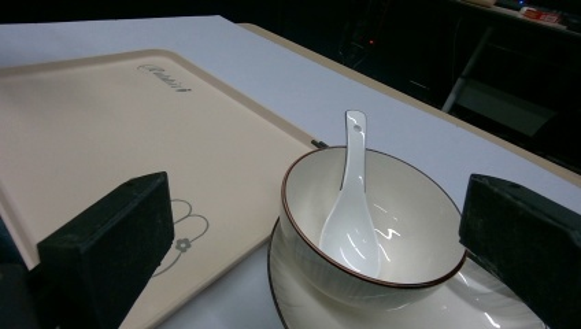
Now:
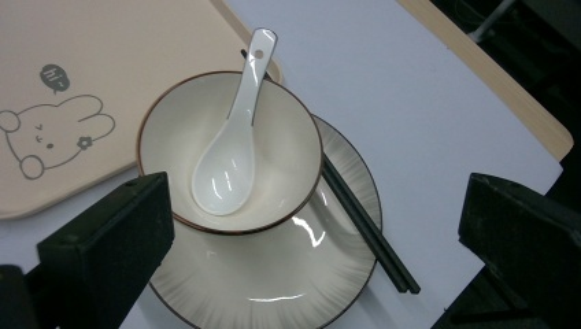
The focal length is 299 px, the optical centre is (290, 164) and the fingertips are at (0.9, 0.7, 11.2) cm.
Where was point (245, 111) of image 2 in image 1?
[357, 178]
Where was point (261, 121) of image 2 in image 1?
[370, 189]
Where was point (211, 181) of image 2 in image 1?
[340, 252]
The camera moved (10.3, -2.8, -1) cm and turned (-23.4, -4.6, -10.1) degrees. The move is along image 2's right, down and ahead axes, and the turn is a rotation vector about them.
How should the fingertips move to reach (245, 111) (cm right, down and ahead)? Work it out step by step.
In image 1: (357, 178)
Lens distortion: small
Without the rotation = (357, 178) rotated by (23.4, 4.6, 10.1) degrees = (395, 66)
Parallax in x = 395 - 245 = 150 px
Pixels from centre = 395 - 290 = 105 px
Depth = (focal length * move right - pixels from centre * move ahead) / parallax = (299 * 10.3 - 105 * (-1)) / 150 = (3079.7 - (-105)) / 150 = 3184.7 / 150 = 21.2 cm
Right of the camera = (x - centre x) * depth / focal length = (245 - 290) * 21.2 / 299 = -3.2 cm
Down from the camera = (y - centre y) * depth / focal length = (111 - 164) * 21.2 / 299 = -3.8 cm
Offset = (right, down, depth) - fingertips = (-3.2, -3.8, 21.2) - (0.9, 0.7, 11.2) = (-4.1, -4.5, 10.0) cm
Between the fingers? no
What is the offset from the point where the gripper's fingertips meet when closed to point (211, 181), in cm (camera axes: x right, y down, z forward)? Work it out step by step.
In image 1: (340, 252)
Lens distortion: small
Without the rotation = (340, 252) rotated by (23.4, 4.6, 10.1) degrees = (358, 138)
Parallax in x = 358 - 211 = 147 px
Pixels from centre = 358 - 290 = 68 px
Depth = (focal length * move right - pixels from centre * move ahead) / parallax = (299 * 10.3 - 68 * (-1)) / 147 = (3079.7 - (-68)) / 147 = 3147.7 / 147 = 21.4 cm
Right of the camera = (x - centre x) * depth / focal length = (211 - 290) * 21.4 / 299 = -5.7 cm
Down from the camera = (y - centre y) * depth / focal length = (181 - 164) * 21.4 / 299 = 1.2 cm
Offset = (right, down, depth) - fingertips = (-5.7, 1.2, 21.4) - (0.9, 0.7, 11.2) = (-6.6, 0.5, 10.2) cm
Between the fingers? no
